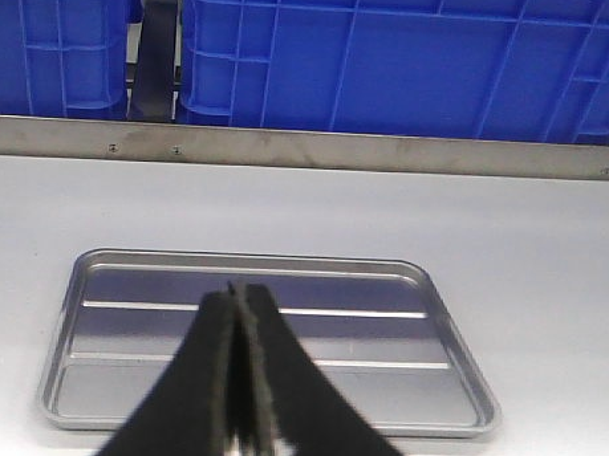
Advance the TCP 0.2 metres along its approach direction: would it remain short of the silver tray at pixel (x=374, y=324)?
yes
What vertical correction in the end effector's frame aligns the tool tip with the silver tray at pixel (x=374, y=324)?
You'd move 0.168 metres down.
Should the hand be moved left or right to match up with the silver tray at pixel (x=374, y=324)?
Going by the photo, right.
